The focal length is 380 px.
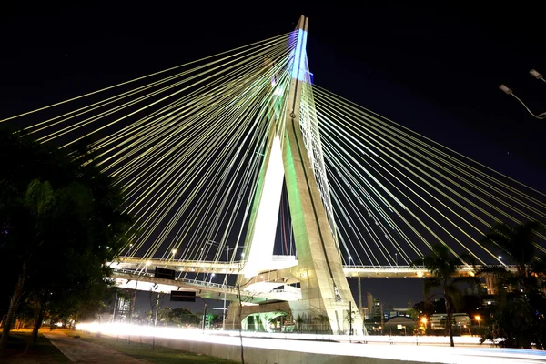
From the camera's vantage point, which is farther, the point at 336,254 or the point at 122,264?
the point at 122,264

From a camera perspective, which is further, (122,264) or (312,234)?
(122,264)

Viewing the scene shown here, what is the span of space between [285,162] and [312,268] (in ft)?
30.4

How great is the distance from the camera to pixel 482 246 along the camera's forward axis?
17.3 metres

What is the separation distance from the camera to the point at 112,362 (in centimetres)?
1346

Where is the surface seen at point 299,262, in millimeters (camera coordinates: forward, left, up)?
(28656, -2025, -6074)

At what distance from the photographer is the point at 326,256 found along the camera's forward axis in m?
28.5

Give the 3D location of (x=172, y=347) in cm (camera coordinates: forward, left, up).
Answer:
(2014, 533, -875)

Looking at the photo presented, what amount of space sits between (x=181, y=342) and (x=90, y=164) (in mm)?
9600

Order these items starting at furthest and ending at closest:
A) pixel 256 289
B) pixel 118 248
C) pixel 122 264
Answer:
pixel 122 264
pixel 256 289
pixel 118 248

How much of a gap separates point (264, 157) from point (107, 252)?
19.3m

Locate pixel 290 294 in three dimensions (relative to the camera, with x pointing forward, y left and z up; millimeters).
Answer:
(44344, -2071, -13116)

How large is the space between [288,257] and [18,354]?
40.9 meters

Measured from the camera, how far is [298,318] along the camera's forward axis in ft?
90.2

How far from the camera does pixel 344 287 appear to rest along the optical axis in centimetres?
2784

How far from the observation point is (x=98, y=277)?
17.0 metres

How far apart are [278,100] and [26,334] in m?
30.4

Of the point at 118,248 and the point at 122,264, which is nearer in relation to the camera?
the point at 118,248

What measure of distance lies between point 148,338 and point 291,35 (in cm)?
2410

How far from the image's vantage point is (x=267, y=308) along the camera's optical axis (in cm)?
5069

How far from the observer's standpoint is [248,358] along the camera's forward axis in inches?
472

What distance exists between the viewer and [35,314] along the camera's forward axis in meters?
26.7

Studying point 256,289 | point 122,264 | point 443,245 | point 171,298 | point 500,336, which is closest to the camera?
point 500,336
